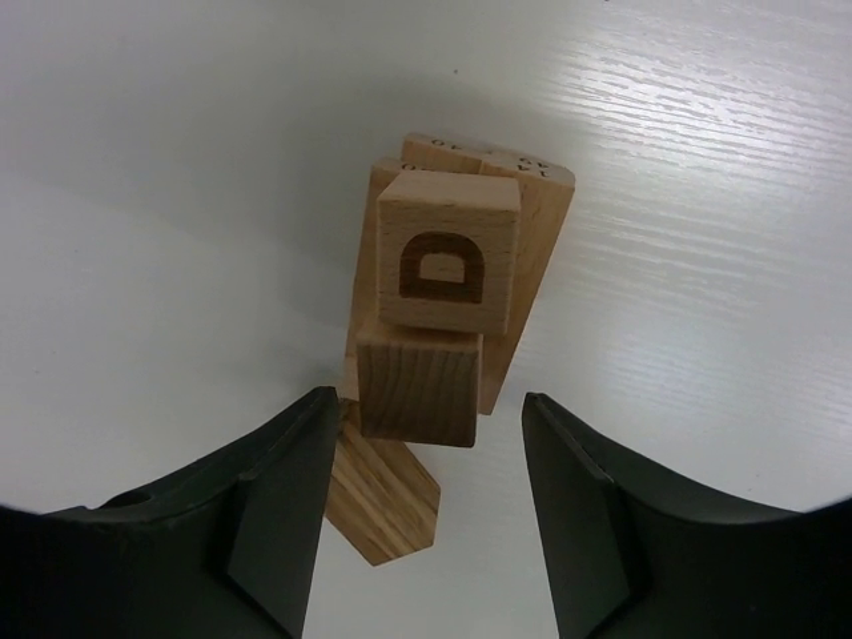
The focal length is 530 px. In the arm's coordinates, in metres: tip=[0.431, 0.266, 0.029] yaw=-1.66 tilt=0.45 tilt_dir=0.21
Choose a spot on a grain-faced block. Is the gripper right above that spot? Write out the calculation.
Grain-faced block: at (454, 216)
Spot straight below the gripper: (425, 401)
Offset right in the image ≈ 0.010 m
Offset up in the image ≈ 0.057 m
Image right, in the arm's axes = (cos(yaw), sin(yaw)) = (cos(-1.66), sin(-1.66)) = (-0.089, -0.996)
Image up, in the arm's axes = (-sin(yaw), cos(yaw)) = (0.996, -0.089)
Move = offset right × image right + offset up × image up = 0.010 × (-0.089, -0.996) + 0.057 × (0.996, -0.089) = (0.056, -0.015) m
New position = tip + move = (0.431, 0.266) + (0.056, -0.015) = (0.487, 0.251) m
Distance to move = √(0.056² + (-0.015)²) = 0.058 m
Lined up (within 0.02 m)? 0.058 ≥ 0.02, so no
